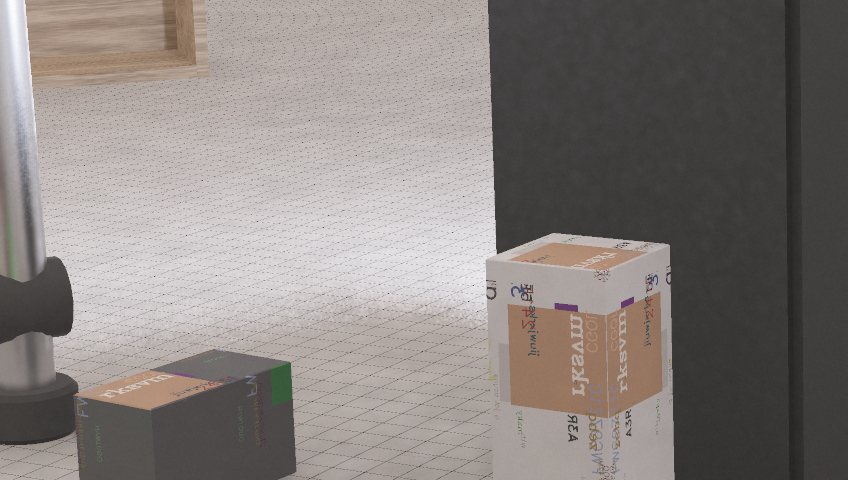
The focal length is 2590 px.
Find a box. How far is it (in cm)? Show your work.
Pixel: (190, 421)
Endpoints: (75, 414), (293, 414)
Apparent size = 293 - 75 = 218 px
Real size ≈ 14.6 cm
Distance = focal length × real size / apparent size = 2590 × 14.6 / 218 = 173.5 cm
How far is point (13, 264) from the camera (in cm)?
175.9
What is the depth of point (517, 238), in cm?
168.0
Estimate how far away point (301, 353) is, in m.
1.986
